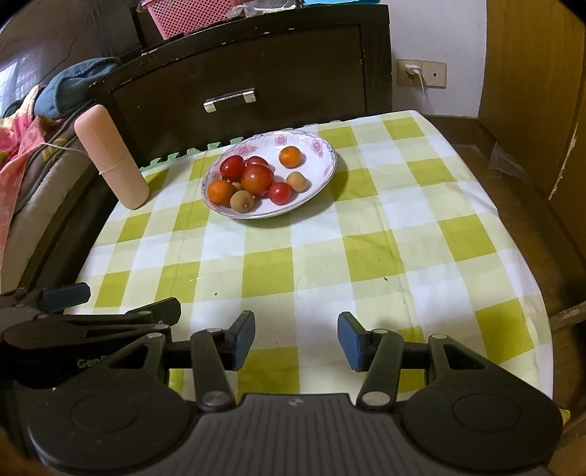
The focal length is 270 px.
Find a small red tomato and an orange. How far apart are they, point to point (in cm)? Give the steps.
Small red tomato: at (279, 192), depth ≈ 32.3 cm
Orange: at (220, 190), depth ≈ 32.0 cm
Gap in the image plane ≈ 7.3 cm
Depth gap = 32.3 - 32.0 = 0.3 cm
Total distance = √(gap in the image plane² + depth gap²) = √(7.3² + 0.3²) = 7.3 cm
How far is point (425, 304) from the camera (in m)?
0.233
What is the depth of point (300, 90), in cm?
39.8
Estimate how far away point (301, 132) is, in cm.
38.2
